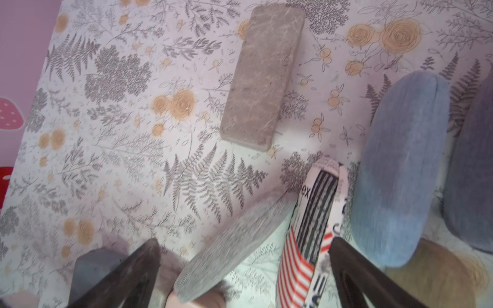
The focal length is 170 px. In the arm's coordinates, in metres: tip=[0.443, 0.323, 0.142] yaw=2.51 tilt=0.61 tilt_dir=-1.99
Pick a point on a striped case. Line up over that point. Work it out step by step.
Striped case: pixel (314, 213)
Spot straight below the gripper: (257, 215)
Error right in the image ≈ 0.055 m
Error up in the image ≈ 0.006 m
Image right, in the arm's axes = (cos(yaw), sin(yaw)) = (cos(2.51), sin(2.51)) = (-0.807, 0.590)
Image up, in the arm's axes = (-sin(yaw), cos(yaw)) = (-0.590, -0.807)
Move = error right × image right + error up × image up = 0.055 × (-0.807, 0.590) + 0.006 × (-0.590, -0.807) = (-0.048, 0.028) m
Target = tip + move = (0.443, 0.323) + (-0.048, 0.028) = (0.395, 0.351) m
Length of the move = √((-0.048)² + 0.028²) = 0.056 m
Lined up to begin with (within 0.02 m)? 0.056 ≥ 0.02, so no
